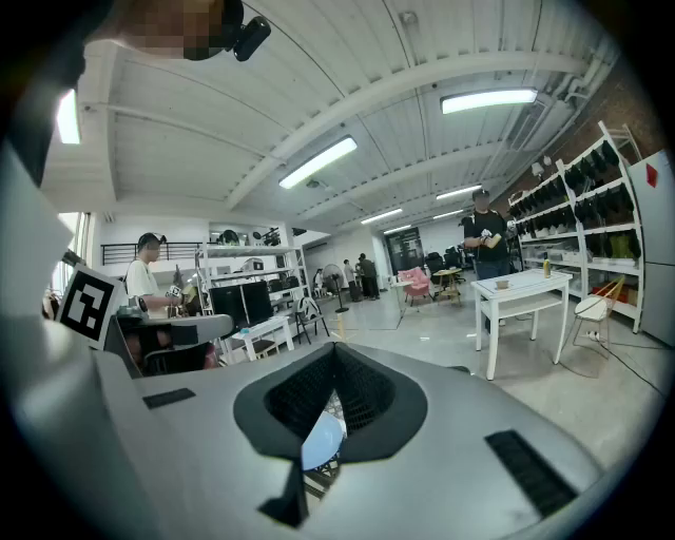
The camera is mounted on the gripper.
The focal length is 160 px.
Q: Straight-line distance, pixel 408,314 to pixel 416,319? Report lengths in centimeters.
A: 30.4
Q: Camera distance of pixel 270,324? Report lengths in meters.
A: 1.620
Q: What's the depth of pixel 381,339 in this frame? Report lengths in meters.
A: 2.316
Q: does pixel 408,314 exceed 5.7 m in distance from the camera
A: no
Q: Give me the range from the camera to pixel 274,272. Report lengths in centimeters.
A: 299.4
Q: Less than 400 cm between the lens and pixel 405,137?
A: yes
